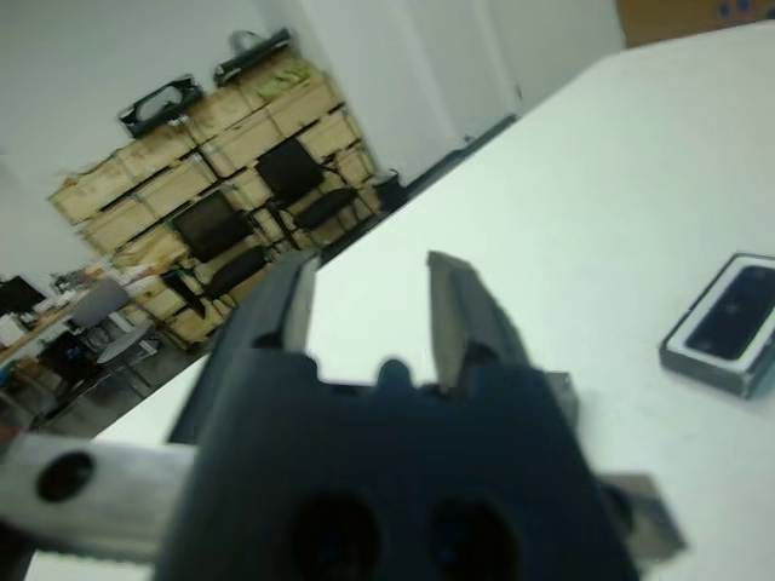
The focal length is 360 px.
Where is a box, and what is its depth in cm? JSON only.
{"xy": [719, 344], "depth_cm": 22.1}
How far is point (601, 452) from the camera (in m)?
0.23
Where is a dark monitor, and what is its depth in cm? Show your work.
Position in the image: (19, 295)
Opposite edges: (18, 276), (23, 311)
Size in the image = sqrt((23 - 18)^2 + (311 - 276)^2) = 35 px
Physical size: about 26.8 cm
Depth = focal length * physical size / size in the image = 360 * 26.8 / 35 = 275.7 cm
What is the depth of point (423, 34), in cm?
312.4
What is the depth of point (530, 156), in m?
0.68
